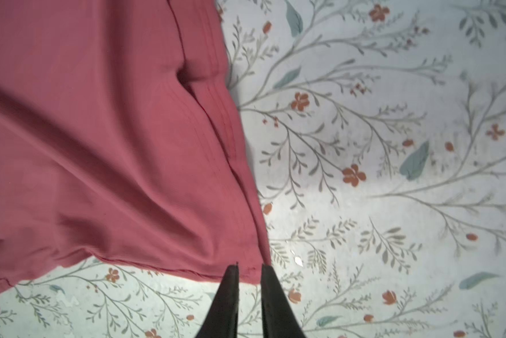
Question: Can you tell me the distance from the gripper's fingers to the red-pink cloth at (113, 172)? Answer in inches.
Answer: 6.9 inches

